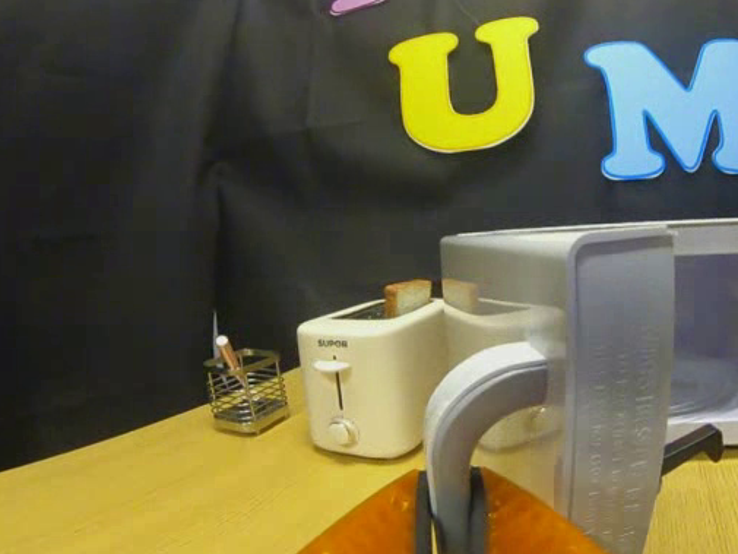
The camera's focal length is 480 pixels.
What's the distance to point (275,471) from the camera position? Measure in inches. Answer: I'd estimate 16.2 in.
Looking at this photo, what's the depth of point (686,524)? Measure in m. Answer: Estimated at 0.233 m.
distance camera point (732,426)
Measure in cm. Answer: It's roughly 29.5 cm from the lens.
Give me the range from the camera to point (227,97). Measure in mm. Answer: About 1062 mm from the camera.
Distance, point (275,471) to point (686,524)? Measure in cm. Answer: About 35.2 cm, straight-line.
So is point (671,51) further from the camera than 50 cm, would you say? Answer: yes
